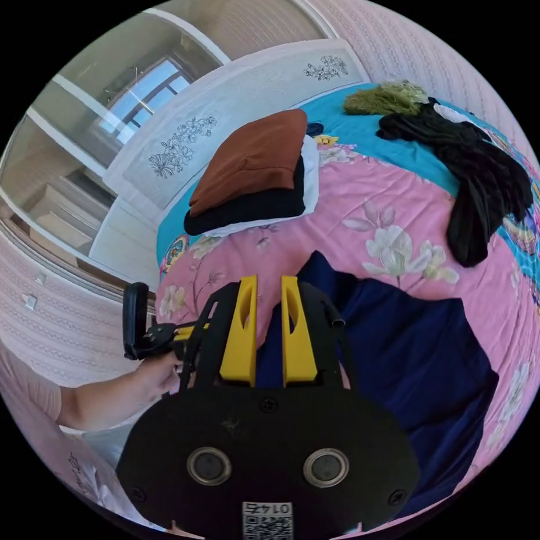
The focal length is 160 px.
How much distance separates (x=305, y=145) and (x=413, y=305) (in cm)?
38.7

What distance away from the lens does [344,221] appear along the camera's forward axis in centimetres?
27.1

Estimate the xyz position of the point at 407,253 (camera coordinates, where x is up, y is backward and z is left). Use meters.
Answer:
(0.027, -0.197, -0.209)

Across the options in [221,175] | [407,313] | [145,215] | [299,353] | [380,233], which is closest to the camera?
[299,353]

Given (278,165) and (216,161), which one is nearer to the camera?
(278,165)

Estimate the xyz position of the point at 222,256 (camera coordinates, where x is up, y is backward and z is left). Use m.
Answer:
(0.035, -0.396, 0.118)

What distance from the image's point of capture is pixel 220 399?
43mm

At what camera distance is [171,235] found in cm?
67.8

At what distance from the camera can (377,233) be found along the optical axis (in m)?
0.233

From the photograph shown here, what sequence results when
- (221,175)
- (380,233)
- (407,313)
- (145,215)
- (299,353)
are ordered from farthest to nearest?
(145,215) → (221,175) → (380,233) → (407,313) → (299,353)

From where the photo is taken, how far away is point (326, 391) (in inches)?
1.76

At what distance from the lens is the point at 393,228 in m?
0.221

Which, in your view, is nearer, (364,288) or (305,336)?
(305,336)

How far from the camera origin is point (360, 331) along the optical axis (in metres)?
0.183

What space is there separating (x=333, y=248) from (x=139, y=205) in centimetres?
101.7

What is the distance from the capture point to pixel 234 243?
394 millimetres

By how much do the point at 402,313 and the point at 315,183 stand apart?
309 mm

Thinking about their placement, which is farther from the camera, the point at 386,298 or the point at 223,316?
the point at 386,298

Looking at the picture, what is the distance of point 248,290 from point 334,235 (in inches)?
8.84

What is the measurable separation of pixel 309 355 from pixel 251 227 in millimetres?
354

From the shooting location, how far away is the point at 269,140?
271 mm

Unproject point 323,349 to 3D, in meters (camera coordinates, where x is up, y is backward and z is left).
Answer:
(-0.035, -0.066, -0.024)

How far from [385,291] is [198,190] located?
0.423 metres
